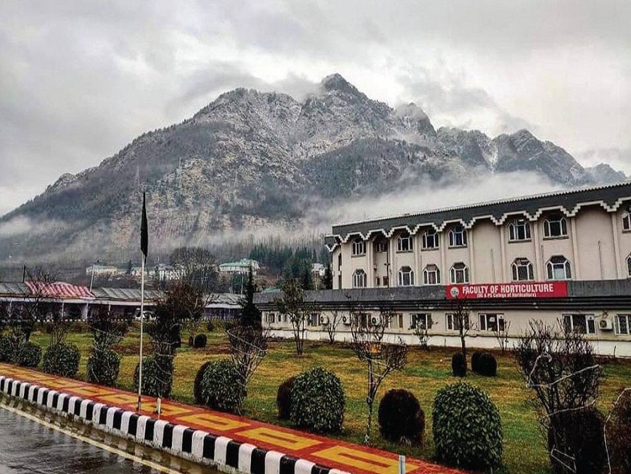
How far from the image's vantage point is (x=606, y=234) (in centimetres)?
3025

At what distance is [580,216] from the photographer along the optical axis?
31219 mm

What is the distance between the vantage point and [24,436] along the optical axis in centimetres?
979

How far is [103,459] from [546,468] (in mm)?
7291

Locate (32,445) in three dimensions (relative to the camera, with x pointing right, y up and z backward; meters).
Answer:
(-5.15, -3.79, -9.09)

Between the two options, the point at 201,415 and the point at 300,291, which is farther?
the point at 300,291

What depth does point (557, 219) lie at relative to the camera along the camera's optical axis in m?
32.2

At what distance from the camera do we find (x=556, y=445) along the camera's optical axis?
7.20 m

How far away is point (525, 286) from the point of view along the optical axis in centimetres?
2862

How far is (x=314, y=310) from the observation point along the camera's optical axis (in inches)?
1542

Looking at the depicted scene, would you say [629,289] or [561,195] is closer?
[629,289]

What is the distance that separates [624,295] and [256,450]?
80.8ft

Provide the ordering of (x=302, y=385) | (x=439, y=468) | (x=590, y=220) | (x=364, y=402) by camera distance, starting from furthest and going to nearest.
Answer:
1. (x=590, y=220)
2. (x=364, y=402)
3. (x=302, y=385)
4. (x=439, y=468)

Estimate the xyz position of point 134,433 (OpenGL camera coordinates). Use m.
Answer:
(-3.55, -3.84, -9.77)

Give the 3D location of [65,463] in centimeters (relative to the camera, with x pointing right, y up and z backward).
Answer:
(-400, -361, -798)

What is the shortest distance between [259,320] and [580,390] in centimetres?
3958

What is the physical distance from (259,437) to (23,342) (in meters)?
16.8

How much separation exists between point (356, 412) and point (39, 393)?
8.42 meters

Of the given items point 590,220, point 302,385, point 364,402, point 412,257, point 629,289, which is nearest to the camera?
point 302,385

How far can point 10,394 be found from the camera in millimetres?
14766

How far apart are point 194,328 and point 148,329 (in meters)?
22.3

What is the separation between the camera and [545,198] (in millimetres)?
31750

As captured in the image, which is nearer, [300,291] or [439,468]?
[439,468]
